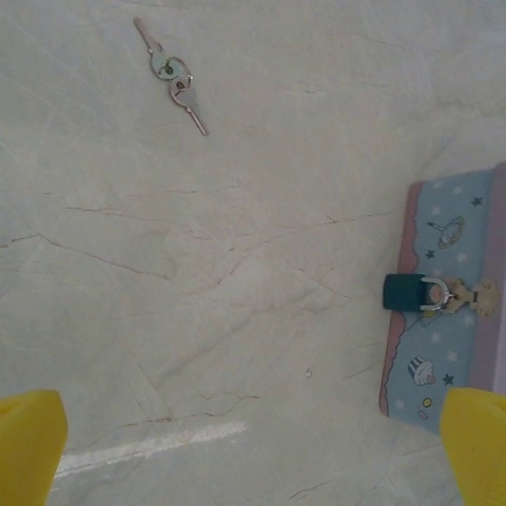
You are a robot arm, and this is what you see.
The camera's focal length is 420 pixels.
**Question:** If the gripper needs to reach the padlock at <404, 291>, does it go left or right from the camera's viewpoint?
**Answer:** right

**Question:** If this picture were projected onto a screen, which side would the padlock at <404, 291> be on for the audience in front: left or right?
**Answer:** right

